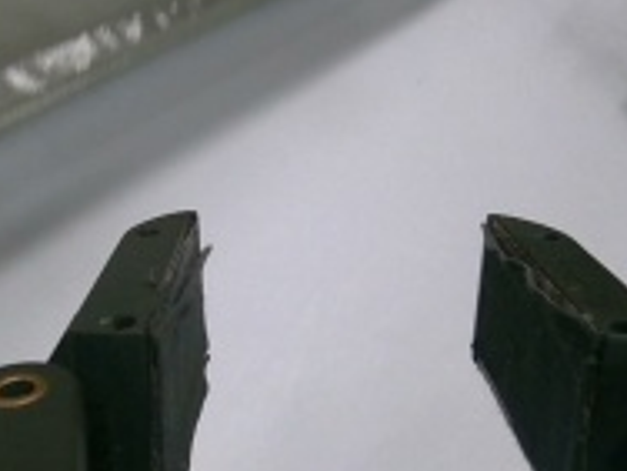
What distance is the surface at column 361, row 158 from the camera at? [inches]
13.0
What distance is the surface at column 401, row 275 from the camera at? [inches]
12.0
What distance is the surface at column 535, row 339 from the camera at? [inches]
3.6
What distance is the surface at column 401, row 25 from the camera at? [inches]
15.5
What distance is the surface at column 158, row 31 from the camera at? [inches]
12.5
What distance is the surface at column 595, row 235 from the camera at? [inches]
14.7
